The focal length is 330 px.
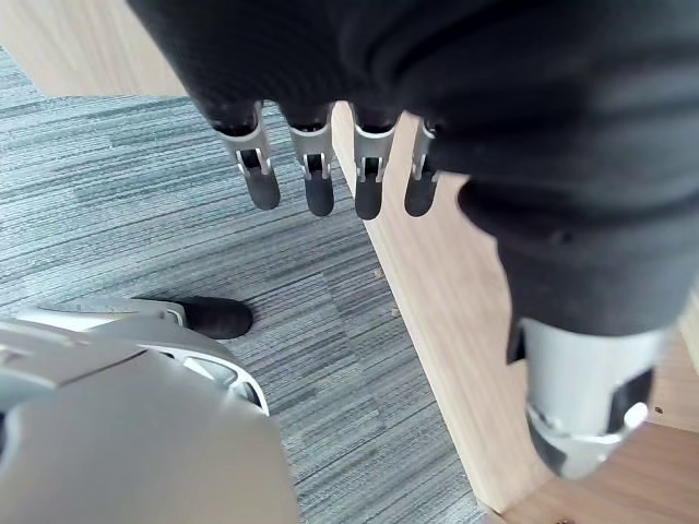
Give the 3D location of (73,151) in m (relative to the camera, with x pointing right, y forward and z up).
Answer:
(-0.448, 0.520, 0.190)

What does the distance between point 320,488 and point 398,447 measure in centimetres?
15.2

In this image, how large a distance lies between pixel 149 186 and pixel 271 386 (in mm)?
389

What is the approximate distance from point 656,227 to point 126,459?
13.0 cm

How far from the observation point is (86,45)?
409 mm

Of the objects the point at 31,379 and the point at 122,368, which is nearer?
the point at 31,379

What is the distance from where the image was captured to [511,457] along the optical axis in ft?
1.987

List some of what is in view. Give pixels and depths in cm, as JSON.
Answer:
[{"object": "wooden panel", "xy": [448, 360], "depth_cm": 59.9}, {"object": "grey floor", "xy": [132, 217], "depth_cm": 53.2}]

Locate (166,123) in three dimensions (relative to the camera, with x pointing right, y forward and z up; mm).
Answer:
(-328, 567, 253)

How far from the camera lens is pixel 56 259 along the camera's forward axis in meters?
0.494

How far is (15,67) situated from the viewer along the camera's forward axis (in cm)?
51.1

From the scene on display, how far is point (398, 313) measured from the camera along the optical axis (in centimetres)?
65.0

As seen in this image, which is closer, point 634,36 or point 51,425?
point 634,36

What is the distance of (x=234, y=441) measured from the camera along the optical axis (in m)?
0.139

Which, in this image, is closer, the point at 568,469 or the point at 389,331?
the point at 568,469

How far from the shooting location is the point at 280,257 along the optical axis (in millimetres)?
594

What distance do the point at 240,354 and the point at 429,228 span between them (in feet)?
1.321

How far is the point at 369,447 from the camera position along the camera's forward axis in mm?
595
